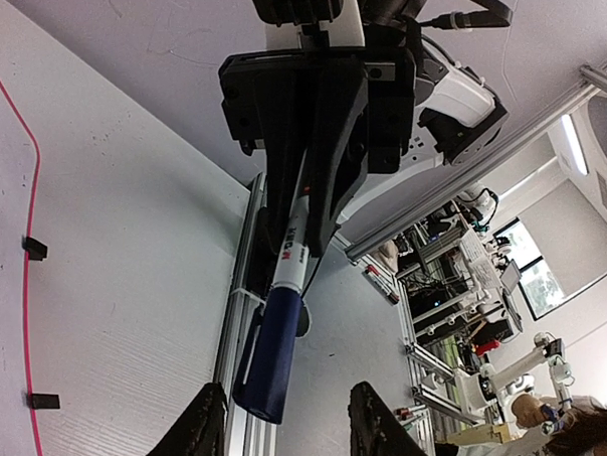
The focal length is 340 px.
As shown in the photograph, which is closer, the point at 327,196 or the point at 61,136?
the point at 327,196

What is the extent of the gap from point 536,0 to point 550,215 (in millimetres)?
5212

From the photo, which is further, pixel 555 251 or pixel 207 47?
pixel 555 251

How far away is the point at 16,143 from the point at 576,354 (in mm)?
5193

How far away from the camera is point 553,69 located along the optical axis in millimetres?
537

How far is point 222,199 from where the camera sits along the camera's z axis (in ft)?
2.015

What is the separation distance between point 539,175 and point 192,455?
5.941 metres

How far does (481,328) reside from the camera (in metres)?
3.751

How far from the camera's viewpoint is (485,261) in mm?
1634

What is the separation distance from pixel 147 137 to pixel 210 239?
215mm

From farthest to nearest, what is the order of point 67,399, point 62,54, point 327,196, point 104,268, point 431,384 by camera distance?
point 431,384 → point 62,54 → point 104,268 → point 67,399 → point 327,196

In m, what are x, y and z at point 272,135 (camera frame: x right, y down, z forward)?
(-0.012, -0.038, 0.136)

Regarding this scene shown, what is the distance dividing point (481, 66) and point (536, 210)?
5258mm

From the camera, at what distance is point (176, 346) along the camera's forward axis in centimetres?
38.0

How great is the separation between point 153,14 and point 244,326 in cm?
55.4

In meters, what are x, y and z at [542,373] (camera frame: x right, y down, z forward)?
(2.725, 1.660, 3.008)

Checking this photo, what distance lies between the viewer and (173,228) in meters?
0.484

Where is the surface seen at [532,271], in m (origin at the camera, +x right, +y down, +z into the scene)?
(3.350, 0.643, 4.230)

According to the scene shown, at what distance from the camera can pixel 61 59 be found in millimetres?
453

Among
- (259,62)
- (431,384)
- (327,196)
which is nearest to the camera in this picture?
(327,196)

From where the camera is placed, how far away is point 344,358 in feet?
1.976

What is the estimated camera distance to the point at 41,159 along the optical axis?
13.79 inches
